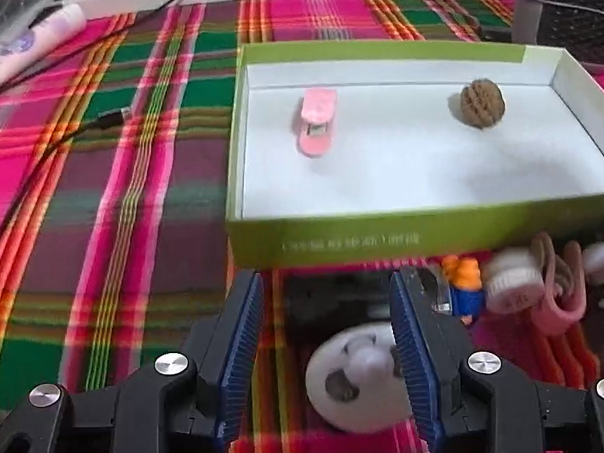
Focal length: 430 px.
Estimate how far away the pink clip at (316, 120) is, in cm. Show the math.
True size ≈ 4.0 cm
Opposite edges: (312, 156), (321, 88)
Size in the image = √((321 − 312)² + (156 − 88)²) = 69 px
Distance = focal length × true size ÷ size in the image = 430 × 4.0 ÷ 69 = 24.9 cm
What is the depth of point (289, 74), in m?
0.28
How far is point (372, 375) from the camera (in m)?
0.14
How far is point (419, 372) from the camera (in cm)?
8.1
